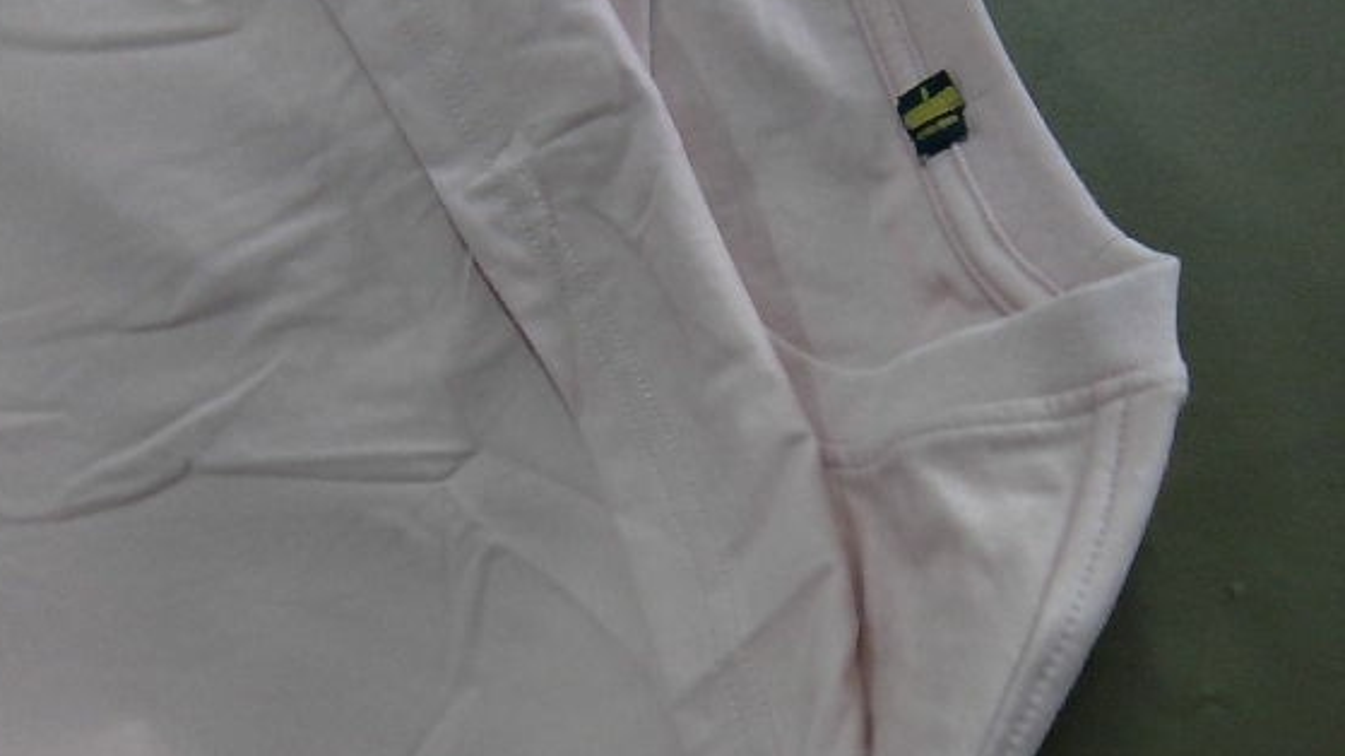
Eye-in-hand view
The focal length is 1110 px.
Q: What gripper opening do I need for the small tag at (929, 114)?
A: about 13 mm
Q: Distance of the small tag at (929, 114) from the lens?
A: about 233 mm
